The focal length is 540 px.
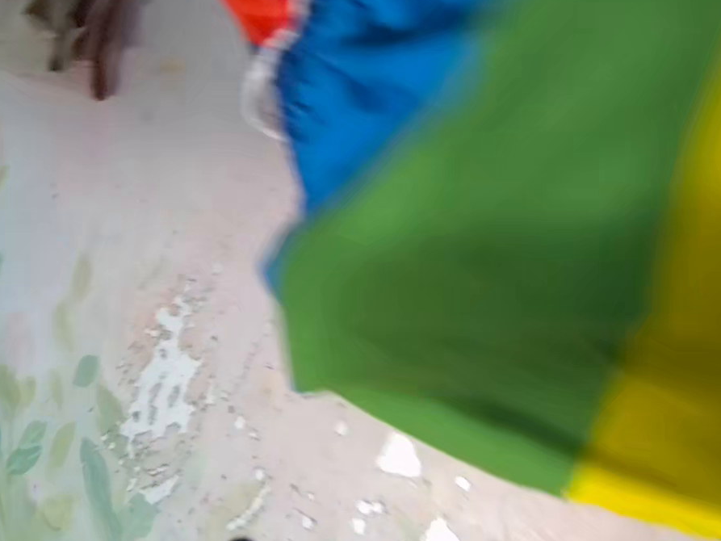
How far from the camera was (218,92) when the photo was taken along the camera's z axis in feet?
1.001

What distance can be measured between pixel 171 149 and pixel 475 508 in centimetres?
23.8

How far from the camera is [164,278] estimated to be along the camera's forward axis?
333 millimetres

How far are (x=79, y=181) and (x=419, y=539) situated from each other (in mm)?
290

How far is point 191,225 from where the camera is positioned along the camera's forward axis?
0.319 m

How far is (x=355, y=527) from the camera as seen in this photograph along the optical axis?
25.4 centimetres

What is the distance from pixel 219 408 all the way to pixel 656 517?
0.721ft

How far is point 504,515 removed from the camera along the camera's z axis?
0.209 metres

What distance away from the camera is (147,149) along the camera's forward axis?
0.341 metres

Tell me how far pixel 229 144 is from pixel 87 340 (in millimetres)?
157

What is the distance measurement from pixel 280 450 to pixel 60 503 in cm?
19.1

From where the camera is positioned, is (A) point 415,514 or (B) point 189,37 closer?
(A) point 415,514

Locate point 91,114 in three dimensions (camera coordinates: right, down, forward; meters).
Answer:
(-0.156, -0.089, 0.372)

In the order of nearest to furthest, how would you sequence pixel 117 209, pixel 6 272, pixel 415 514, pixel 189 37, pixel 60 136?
pixel 415 514 → pixel 189 37 → pixel 117 209 → pixel 60 136 → pixel 6 272

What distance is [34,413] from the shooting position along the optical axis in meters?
0.413

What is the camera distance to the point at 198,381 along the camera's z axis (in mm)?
317

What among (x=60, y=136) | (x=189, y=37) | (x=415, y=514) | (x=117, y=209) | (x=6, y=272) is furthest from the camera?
(x=6, y=272)

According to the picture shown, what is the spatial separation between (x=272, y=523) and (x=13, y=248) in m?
0.267

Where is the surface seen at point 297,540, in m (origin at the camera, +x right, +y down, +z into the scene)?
(-0.026, 0.119, 0.276)

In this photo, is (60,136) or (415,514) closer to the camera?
(415,514)

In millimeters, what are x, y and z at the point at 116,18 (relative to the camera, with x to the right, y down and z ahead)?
(-134, -137, 349)

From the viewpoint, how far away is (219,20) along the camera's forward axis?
0.995ft

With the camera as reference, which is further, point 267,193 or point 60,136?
point 60,136
